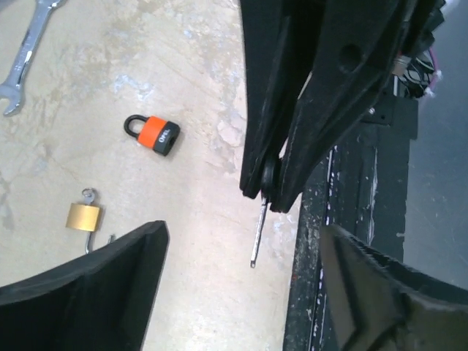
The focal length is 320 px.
Q: Before the grasp: does the padlock located at (x=158, y=134) fit within a 18 millimetres grip aperture?
A: no
